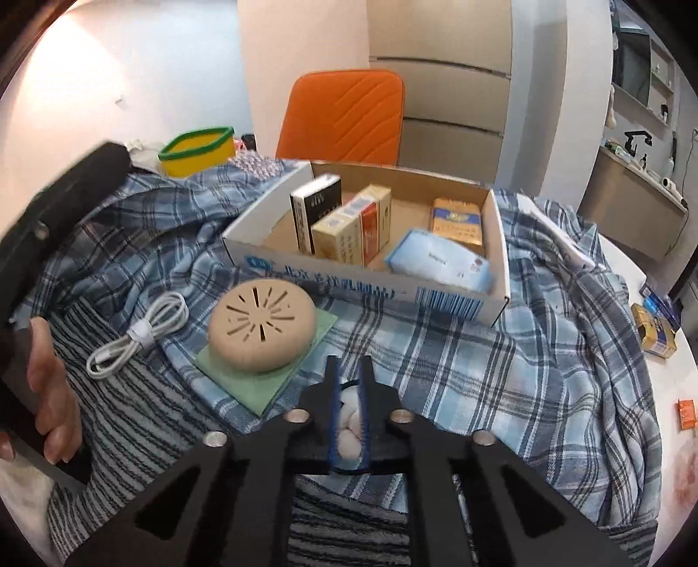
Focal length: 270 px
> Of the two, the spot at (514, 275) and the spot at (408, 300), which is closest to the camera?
The spot at (408, 300).
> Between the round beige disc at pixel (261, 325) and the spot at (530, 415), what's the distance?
Around 19.6 centimetres.
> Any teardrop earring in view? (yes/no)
No.
